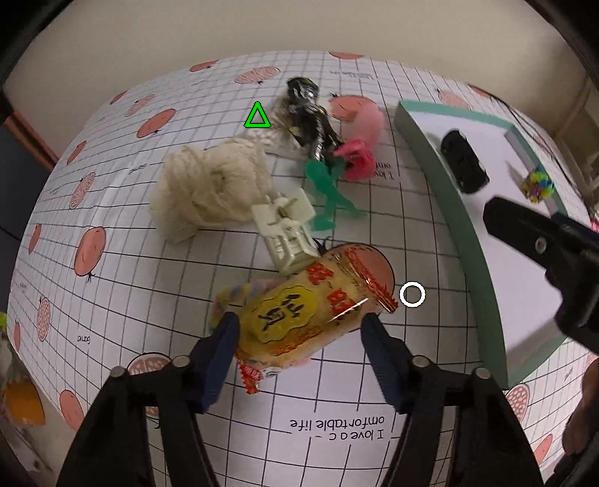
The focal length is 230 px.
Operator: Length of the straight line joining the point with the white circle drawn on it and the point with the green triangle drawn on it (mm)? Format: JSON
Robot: {"estimate_mm": 254}
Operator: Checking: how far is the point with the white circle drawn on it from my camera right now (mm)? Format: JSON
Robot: {"estimate_mm": 154}
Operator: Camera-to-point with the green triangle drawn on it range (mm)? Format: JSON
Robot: {"estimate_mm": 236}
